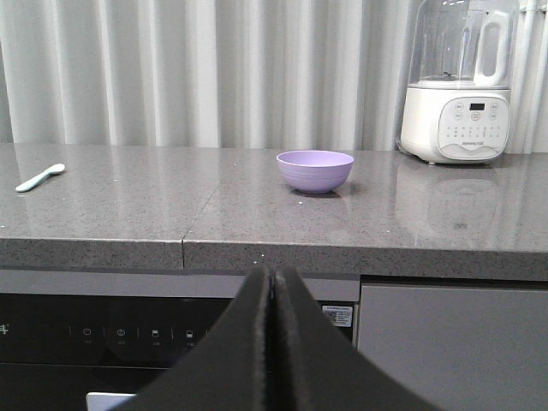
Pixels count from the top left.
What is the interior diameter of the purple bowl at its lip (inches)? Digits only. 5.0
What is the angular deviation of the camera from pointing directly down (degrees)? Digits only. 71
